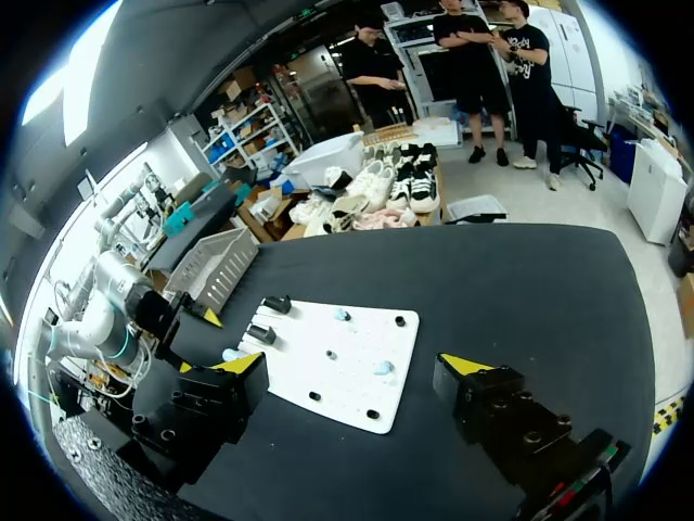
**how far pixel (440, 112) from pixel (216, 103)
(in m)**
It comes to 4.021 metres.

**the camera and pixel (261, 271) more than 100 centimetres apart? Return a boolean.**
false

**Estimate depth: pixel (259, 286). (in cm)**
Around 48.5 centimetres.

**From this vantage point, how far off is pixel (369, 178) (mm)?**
956 millimetres, roughly.

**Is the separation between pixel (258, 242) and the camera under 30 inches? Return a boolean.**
false

